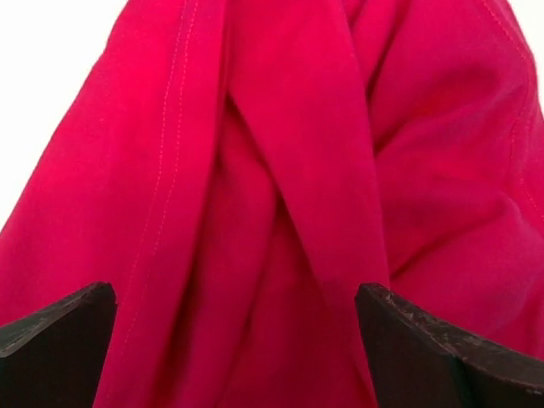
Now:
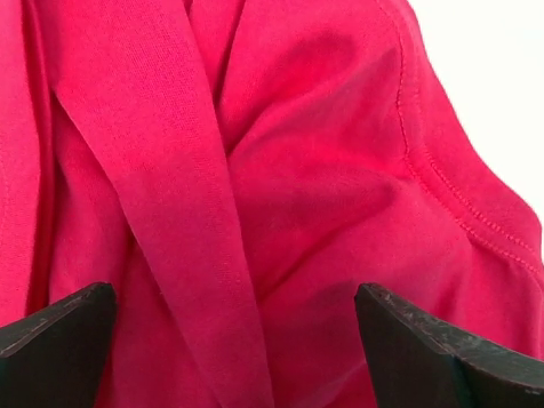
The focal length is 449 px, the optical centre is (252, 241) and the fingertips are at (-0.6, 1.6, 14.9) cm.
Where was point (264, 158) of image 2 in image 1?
[400, 165]
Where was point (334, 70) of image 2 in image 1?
[471, 97]
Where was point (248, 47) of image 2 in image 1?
[401, 69]
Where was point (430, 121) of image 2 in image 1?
[531, 151]
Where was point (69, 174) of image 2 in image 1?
[229, 160]
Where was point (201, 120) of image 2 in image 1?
[357, 126]
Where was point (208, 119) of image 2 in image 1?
[362, 126]
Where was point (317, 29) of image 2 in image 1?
[461, 60]
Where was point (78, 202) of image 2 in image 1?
[235, 186]
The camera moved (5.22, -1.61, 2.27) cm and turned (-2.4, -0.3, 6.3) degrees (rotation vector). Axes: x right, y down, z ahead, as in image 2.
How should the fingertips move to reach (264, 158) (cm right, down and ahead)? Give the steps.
Same point in image 1: (400, 165)
Lens distortion: small
With the camera's turn undone = (400, 165) rotated by (2.4, 0.3, -6.3) degrees = (394, 129)
Shift in x = 394 - 264 = 130 px
Pixels from centre = 394 - 252 = 142 px
Depth = (focal length * move right - pixels from centre * move ahead) / shift = (449 * 5.22 - 142 * 2.27) / 130 = (2343.78 - 322.34) / 130 = 2021.44 / 130 = 15.5 cm
Right of the camera = (x - centre x) * depth / focal length = (264 - 252) * 15.5 / 449 = 0.4 cm
Down from the camera = (y - centre y) * depth / focal length = (158 - 241) * 15.5 / 449 = -2.9 cm
Offset = (right, down, depth) - fingertips = (0.4, -2.9, 15.5) - (-0.6, 1.6, 14.9) = (1.0, -4.5, 0.6) cm
Would the fingertips close on that exact spot? no
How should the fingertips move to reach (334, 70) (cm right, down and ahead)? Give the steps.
Same point in image 1: (471, 97)
Lens distortion: small
With the camera's turn undone = (471, 97) rotated by (2.4, 0.3, -6.3) degrees = (459, 52)
Shift in x = 459 - 334 = 125 px
Pixels from centre = 459 - 252 = 207 px
Depth = (focal length * move right - pixels from centre * move ahead) / shift = (449 * 5.22 - 207 * 2.27) / 125 = (2343.78 - 469.89) / 125 = 1873.89 / 125 = 15.0 cm
Right of the camera = (x - centre x) * depth / focal length = (334 - 252) * 15.0 / 449 = 2.7 cm
Down from the camera = (y - centre y) * depth / focal length = (70 - 241) * 15.0 / 449 = -5.7 cm
Offset = (right, down, depth) - fingertips = (2.7, -5.7, 15.0) - (-0.6, 1.6, 14.9) = (3.3, -7.3, 0.1) cm
Would the fingertips close on that exact spot? no
